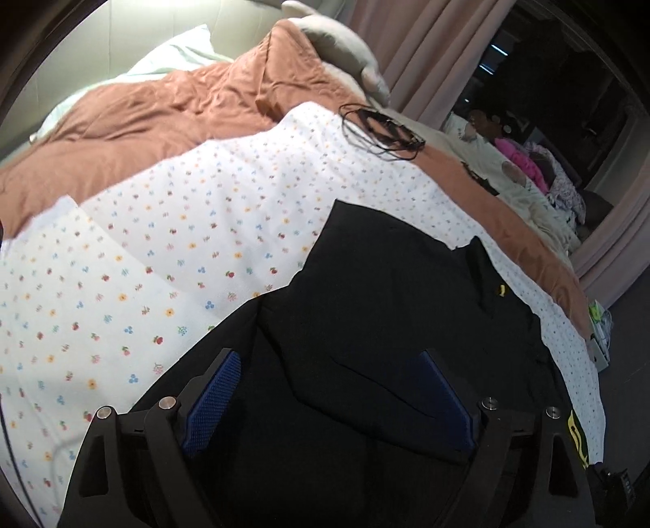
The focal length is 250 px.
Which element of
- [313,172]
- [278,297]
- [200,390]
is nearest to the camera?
[200,390]

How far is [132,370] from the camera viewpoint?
12.0cm

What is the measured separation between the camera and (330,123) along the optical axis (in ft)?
1.477

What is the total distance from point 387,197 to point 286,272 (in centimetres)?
27.4

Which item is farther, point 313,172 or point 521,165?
point 521,165

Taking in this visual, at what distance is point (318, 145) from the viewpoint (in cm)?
43.1

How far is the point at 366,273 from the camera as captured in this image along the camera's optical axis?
0.804ft

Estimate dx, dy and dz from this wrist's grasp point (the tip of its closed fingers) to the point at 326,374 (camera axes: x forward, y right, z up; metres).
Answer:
(0.038, 0.001, -0.031)

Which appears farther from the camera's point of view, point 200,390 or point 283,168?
point 283,168

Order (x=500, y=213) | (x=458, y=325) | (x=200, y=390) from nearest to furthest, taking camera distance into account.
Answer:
(x=200, y=390)
(x=458, y=325)
(x=500, y=213)

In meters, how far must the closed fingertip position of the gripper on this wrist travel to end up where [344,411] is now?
0.061

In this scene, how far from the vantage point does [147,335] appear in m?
0.140

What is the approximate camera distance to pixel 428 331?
23.4cm

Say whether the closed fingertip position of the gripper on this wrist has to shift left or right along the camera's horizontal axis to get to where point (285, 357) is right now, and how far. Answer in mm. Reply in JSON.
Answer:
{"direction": "left", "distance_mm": 27}

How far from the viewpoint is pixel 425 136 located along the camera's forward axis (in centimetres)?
72.6

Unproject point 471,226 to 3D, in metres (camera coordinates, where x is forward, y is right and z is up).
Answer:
(0.459, 0.308, 0.117)

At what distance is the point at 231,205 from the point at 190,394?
23.4cm

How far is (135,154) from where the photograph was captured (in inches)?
10.06

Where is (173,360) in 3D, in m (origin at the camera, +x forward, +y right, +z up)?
(0.139, -0.102, -0.053)

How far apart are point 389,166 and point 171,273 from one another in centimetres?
44.2

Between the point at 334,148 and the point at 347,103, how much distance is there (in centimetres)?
21.3

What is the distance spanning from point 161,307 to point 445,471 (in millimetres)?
263

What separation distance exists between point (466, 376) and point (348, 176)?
354mm

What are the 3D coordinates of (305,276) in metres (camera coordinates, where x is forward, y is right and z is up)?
(0.210, -0.018, 0.004)

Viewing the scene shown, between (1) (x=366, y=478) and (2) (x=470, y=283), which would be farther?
(2) (x=470, y=283)

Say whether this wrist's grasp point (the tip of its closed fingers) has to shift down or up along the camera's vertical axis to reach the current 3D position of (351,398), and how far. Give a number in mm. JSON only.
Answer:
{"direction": "down", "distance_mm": 48}

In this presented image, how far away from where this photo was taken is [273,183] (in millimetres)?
314
